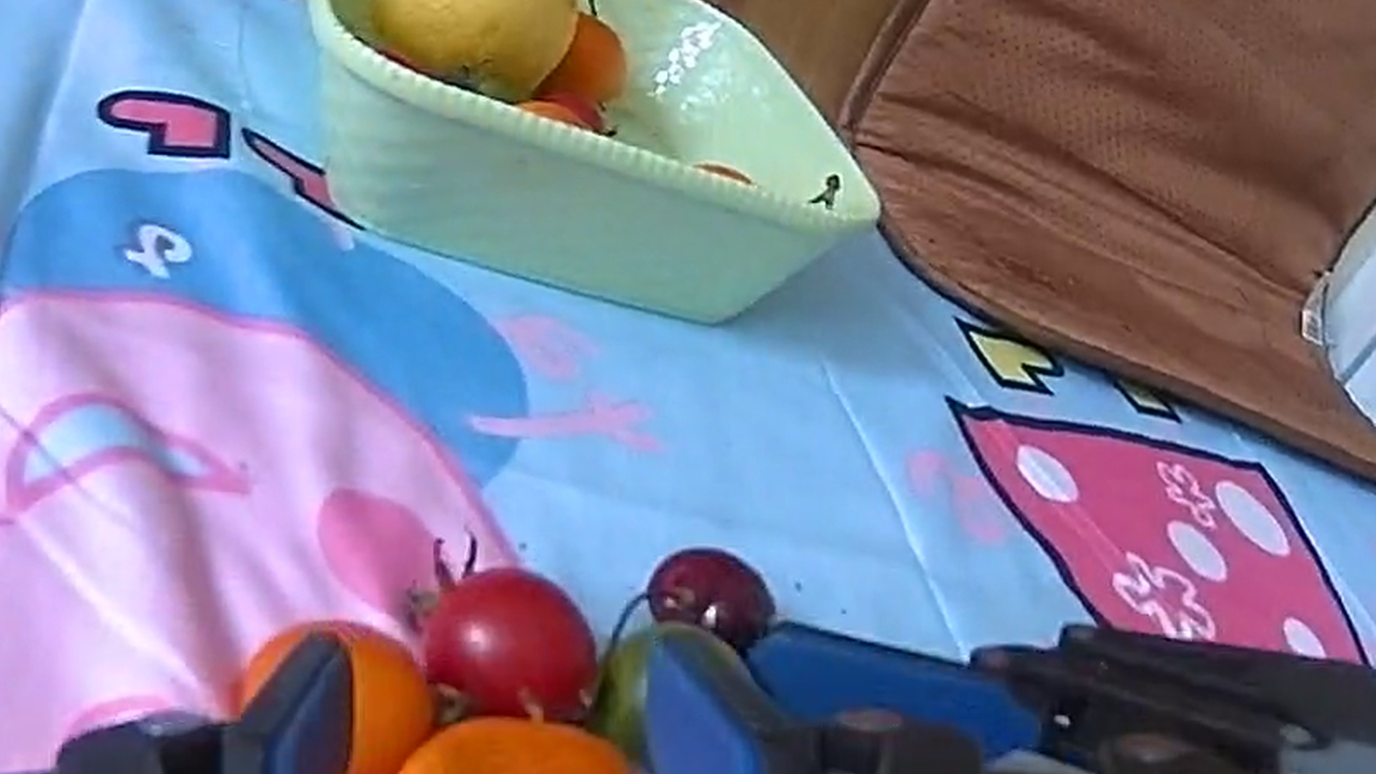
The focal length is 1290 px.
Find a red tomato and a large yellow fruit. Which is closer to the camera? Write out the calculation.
Red tomato: at (506, 642), depth ≈ 22.2 cm
Large yellow fruit: at (470, 6), depth ≈ 38.5 cm
Compare the depths: 22.2 < 38.5
Answer: red tomato
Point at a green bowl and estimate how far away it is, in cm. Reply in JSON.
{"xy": [590, 215], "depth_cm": 34.2}
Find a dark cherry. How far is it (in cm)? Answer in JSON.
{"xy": [709, 587], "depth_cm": 26.1}
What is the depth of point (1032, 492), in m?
0.390
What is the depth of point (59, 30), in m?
0.363
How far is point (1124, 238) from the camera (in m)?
0.618
